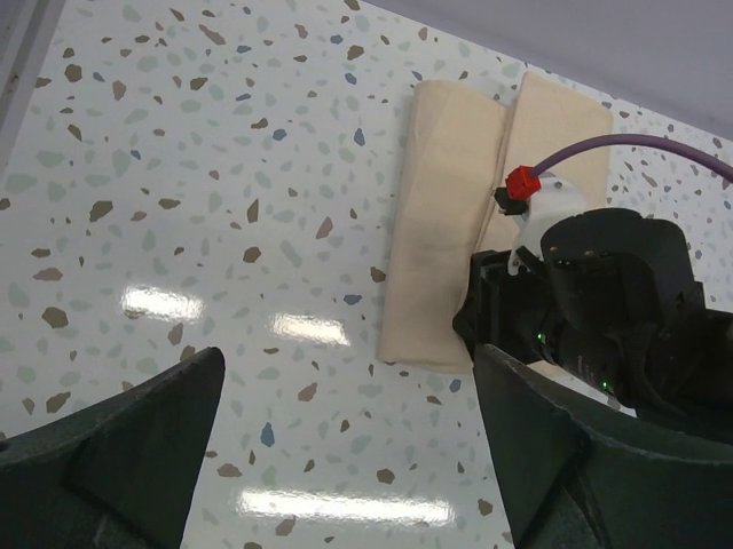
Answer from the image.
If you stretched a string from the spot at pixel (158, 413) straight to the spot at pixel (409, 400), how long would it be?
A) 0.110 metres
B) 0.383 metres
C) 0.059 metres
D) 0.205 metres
B
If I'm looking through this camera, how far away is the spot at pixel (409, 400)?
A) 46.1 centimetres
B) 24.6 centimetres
A
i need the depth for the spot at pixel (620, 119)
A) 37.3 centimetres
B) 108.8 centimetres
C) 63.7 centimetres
C
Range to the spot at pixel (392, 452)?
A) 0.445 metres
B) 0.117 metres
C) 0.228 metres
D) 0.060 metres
A
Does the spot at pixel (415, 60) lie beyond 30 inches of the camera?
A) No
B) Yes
A
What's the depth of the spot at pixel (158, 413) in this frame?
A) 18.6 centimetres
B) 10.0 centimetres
B
